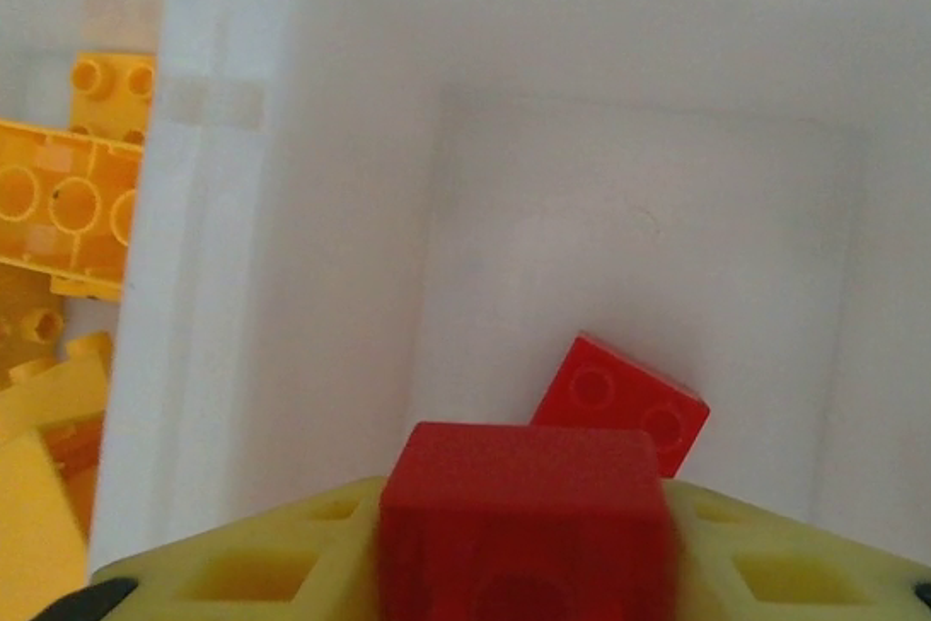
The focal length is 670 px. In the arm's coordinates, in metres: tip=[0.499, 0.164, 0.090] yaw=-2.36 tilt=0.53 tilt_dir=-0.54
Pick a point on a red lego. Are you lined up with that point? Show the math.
Red lego: pixel (601, 389)
Going straight down, the gripper lands at: (526, 511)
Gap right in the picture ≈ 0.008 m
Gap up in the picture ≈ 0.011 m
Picture right, in the arm's axes = (cos(yaw), sin(yaw)) = (cos(-2.36), sin(-2.36)) = (-0.710, -0.704)
Picture up, in the arm's axes = (-sin(yaw), cos(yaw)) = (0.704, -0.710)
Move = gap right × picture right + gap up × picture up = 0.008 × (-0.710, -0.704) + 0.011 × (0.704, -0.710) = (0.002, -0.013) m
Target = tip + move = (0.499, 0.164) + (0.002, -0.013) = (0.501, 0.151) m
Length of the move = √(0.002² + (-0.013)²) = 0.013 m
Lined up (within 0.02 m)? 0.013 < 0.02, so yes
